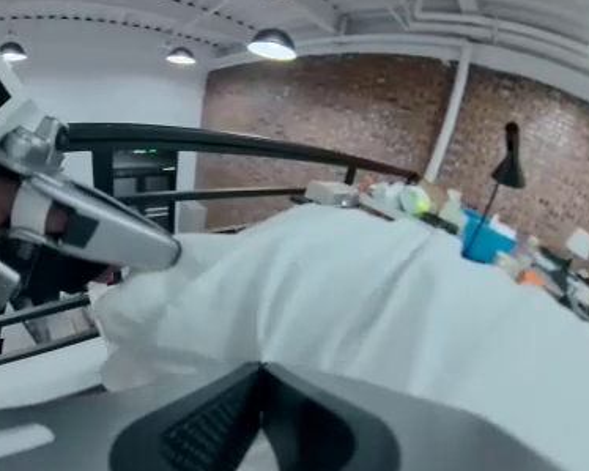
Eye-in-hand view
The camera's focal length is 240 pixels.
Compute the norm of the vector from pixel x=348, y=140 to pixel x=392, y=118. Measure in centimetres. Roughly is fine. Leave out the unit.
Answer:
66
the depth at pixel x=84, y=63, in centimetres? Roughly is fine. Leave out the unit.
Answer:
304
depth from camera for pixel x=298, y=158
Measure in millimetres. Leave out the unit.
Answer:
1121
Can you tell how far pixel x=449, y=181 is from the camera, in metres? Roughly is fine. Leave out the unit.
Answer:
2.45
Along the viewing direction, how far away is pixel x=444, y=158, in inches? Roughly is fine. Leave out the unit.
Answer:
96
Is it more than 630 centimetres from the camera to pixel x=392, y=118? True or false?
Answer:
False.
